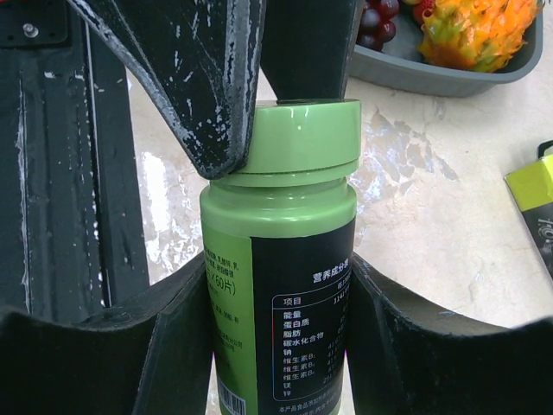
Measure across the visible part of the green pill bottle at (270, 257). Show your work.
Real size ≈ 4.5 cm
Edge pixels: (205, 257), (351, 257)
Size in the image = 351 - 205 = 146 px
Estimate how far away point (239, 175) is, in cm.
8.5
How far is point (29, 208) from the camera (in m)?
0.316
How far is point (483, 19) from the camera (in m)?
0.315
